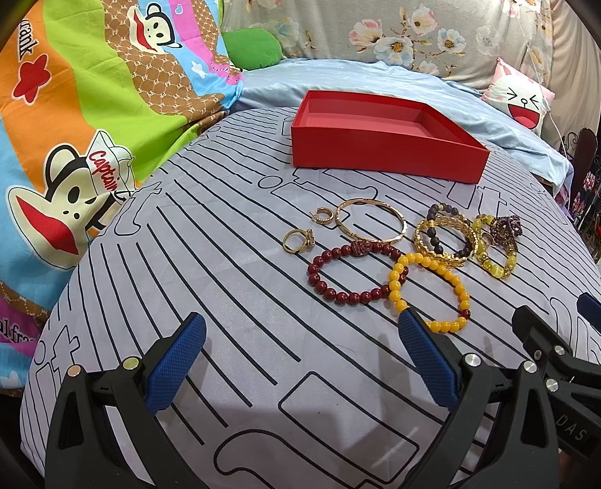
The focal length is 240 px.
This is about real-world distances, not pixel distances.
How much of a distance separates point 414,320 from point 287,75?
811 mm

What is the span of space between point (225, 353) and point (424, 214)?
20.1cm

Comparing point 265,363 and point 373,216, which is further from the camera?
point 373,216

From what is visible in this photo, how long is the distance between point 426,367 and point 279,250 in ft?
0.42

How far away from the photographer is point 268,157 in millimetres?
283

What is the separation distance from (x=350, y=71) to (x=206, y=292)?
1031mm

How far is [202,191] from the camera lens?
0.23 meters

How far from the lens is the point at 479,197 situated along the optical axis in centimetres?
22.5

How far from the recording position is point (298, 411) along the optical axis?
0.10m

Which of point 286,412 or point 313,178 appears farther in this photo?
point 313,178

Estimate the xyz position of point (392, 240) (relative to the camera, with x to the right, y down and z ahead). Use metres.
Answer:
(0.073, -0.003, 0.178)

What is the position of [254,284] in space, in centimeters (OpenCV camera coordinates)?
(-3.1, 2.7, 15.6)

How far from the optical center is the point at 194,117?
0.38 m

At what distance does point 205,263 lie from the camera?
0.554 feet

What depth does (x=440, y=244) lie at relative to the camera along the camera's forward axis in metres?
0.18

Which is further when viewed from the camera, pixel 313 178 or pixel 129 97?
pixel 129 97

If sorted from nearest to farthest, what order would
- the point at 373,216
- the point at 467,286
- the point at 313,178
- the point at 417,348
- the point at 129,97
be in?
the point at 417,348 → the point at 467,286 → the point at 373,216 → the point at 313,178 → the point at 129,97

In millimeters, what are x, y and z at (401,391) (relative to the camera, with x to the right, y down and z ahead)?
(55, 80, 103)

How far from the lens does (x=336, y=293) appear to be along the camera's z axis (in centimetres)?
14.6

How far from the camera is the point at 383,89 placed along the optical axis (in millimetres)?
508

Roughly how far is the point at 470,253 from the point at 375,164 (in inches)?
5.48

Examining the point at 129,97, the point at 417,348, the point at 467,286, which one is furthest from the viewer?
the point at 129,97

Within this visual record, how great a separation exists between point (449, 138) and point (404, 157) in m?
0.16
